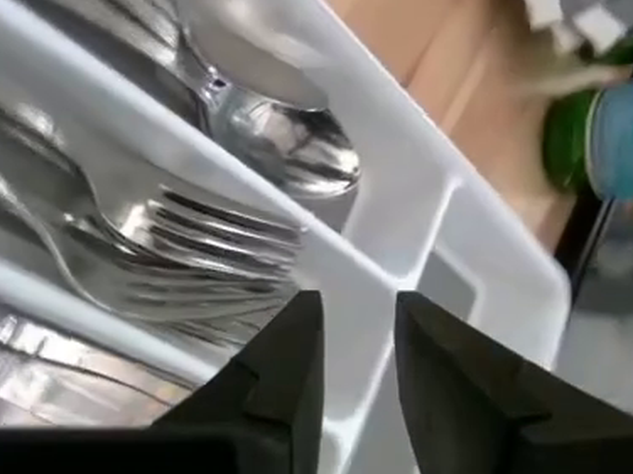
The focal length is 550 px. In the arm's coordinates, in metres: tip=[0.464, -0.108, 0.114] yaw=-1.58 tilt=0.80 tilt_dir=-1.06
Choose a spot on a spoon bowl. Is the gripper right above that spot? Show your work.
Spoon bowl: pixel (292, 140)
Spot straight below the gripper: (161, 292)
Gap right in the image ~ 0.045 m
Gap up in the image ~ 0.050 m
Image right, in the arm's axes = (cos(yaw), sin(yaw)) = (cos(-1.58), sin(-1.58)) = (-0.009, -1.000)
Image up, in the arm's axes = (-sin(yaw), cos(yaw)) = (1.000, -0.009)
Move = gap right * image right + gap up * image up = 0.045 * (-0.009, -1.000) + 0.050 * (1.000, -0.009) = (0.050, -0.045) m
Goal = tip + move = (0.464, -0.108) + (0.050, -0.045) = (0.514, -0.153) m
Length of the move = sqrt(0.050**2 + (-0.045)**2) = 0.067 m
Lined up (within 0.02 m)? 0.067 >= 0.02, so no
